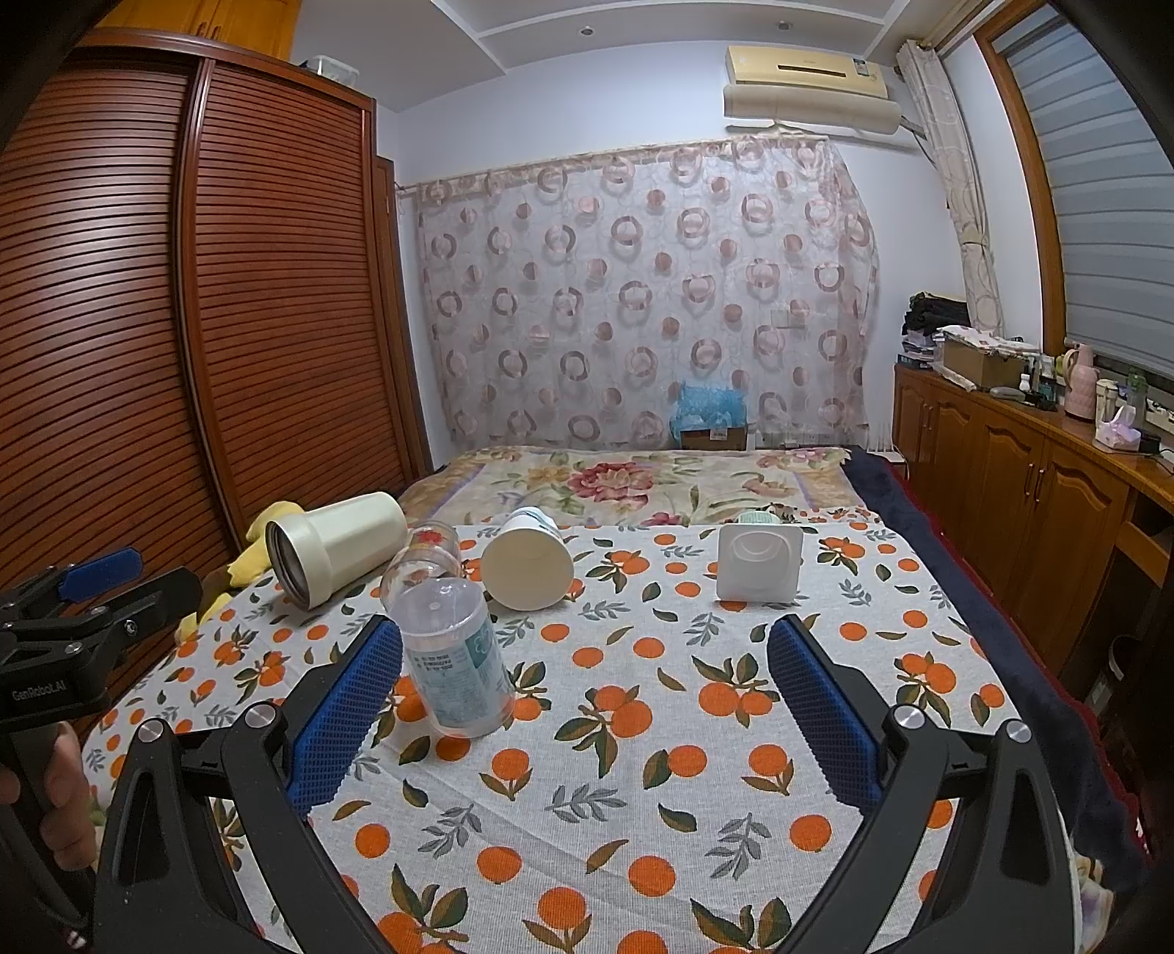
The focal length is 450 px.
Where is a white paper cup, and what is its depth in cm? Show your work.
Position in the image: (527, 568)
Edge pixels: (501, 603), (557, 528)
Size in pixels = √((557 - 501)² + (603 - 528)²) = 94 px
Physical size ≈ 7.4 cm
Depth = focal length · physical size / size in pixels = 450 · 7.4 / 94 = 35.4 cm
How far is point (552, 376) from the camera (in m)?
2.216
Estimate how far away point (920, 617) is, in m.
0.263
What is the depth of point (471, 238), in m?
2.007
